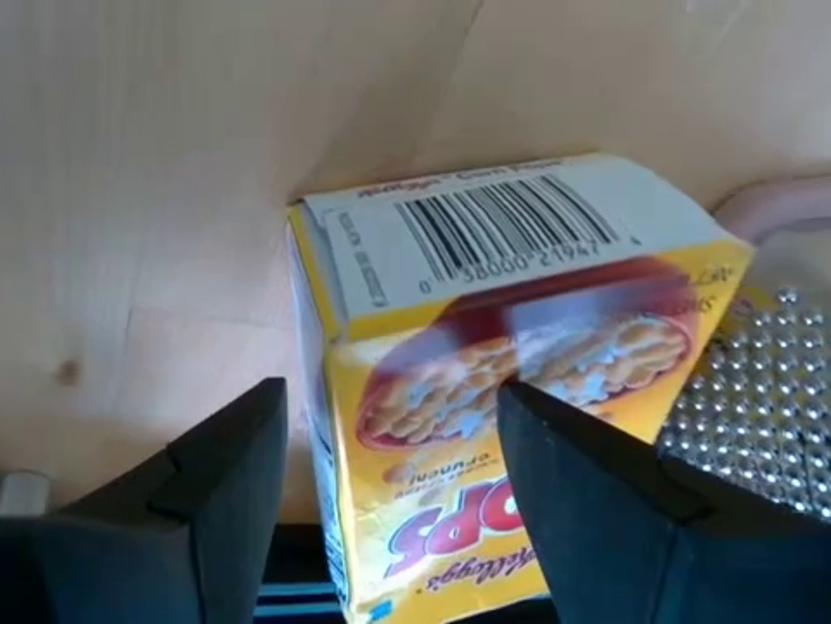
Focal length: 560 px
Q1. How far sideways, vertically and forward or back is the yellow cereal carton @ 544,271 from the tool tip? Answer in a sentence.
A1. That's 0.9 inches right, 1.1 inches up and 0.2 inches back.

